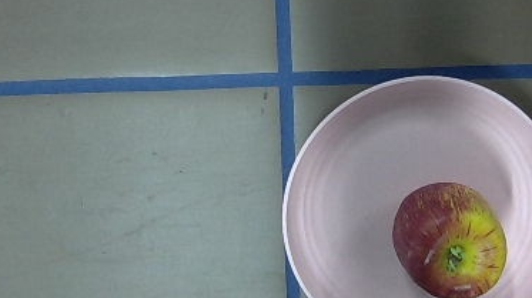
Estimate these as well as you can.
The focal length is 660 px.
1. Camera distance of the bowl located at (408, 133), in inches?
Looks like 18.4 in.
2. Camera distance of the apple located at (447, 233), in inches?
Looks like 16.1 in.
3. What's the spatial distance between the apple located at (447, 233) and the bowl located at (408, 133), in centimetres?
About 8.5 cm.
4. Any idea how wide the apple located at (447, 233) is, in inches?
2.6 in wide.
